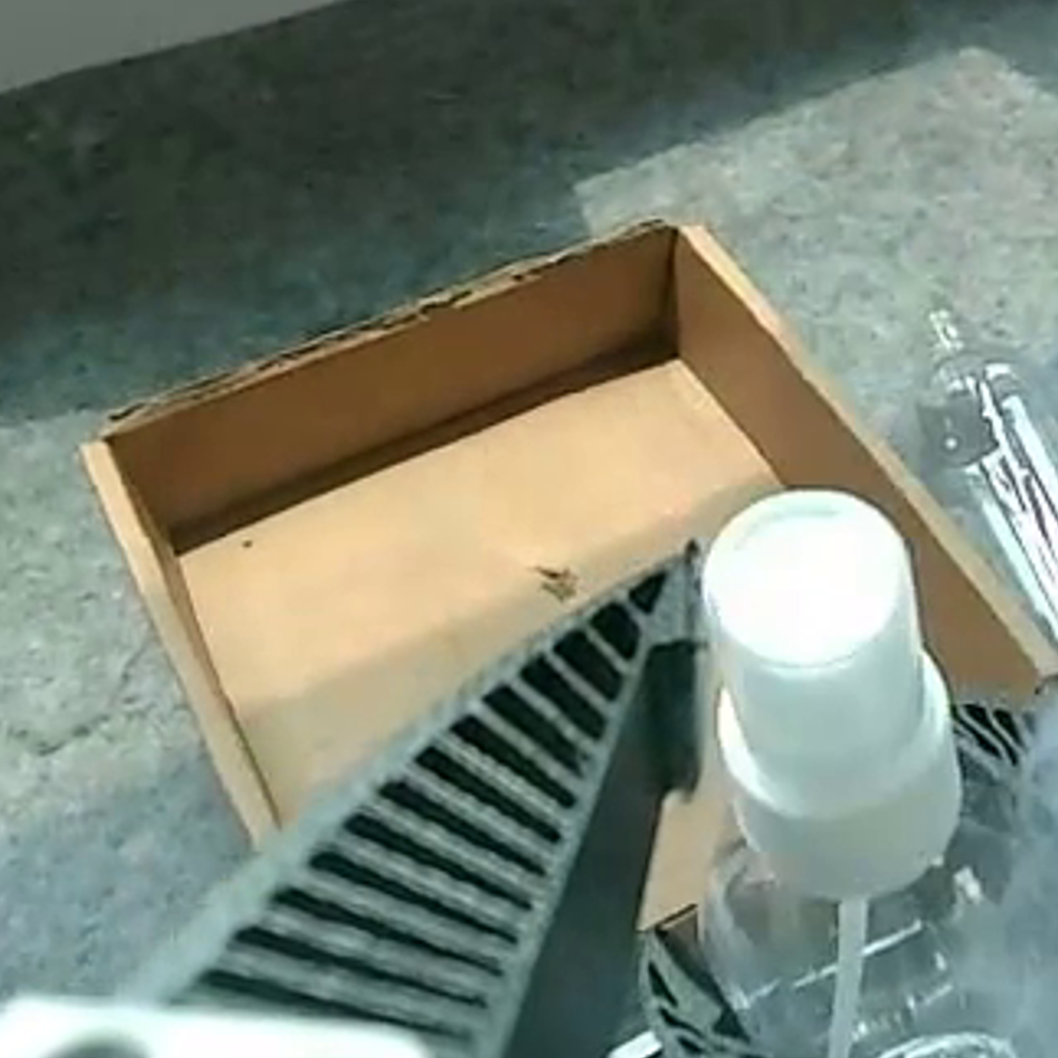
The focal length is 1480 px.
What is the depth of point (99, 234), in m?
0.416
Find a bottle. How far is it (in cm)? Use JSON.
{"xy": [856, 944], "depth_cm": 15.3}
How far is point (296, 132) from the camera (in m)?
0.449
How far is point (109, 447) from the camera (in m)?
0.325
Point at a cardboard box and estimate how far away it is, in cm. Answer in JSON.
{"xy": [352, 512], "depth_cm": 35.9}
